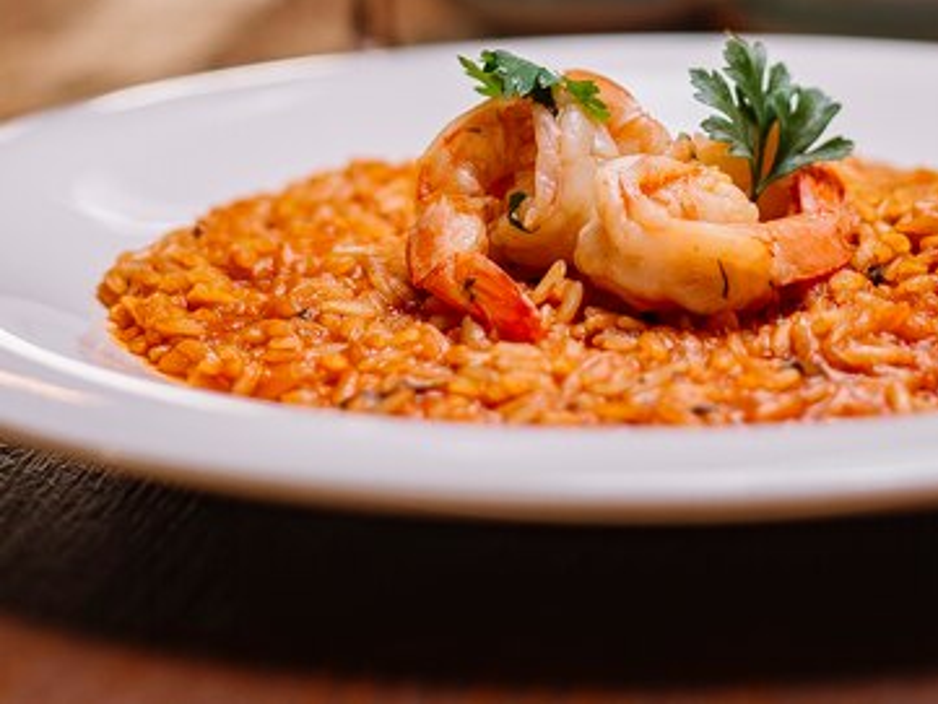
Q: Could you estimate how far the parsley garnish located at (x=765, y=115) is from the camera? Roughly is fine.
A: The camera is 0.80 metres from the parsley garnish located at (x=765, y=115).
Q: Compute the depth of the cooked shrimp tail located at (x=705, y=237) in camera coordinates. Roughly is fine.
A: The camera is 0.75 metres from the cooked shrimp tail located at (x=705, y=237).
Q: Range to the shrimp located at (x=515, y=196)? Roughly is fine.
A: I'd say 0.78 metres.
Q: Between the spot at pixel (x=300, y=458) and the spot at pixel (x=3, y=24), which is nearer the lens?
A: The spot at pixel (x=300, y=458) is in front.
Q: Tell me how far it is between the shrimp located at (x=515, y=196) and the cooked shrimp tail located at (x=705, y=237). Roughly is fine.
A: Looks like 0.04 metres.
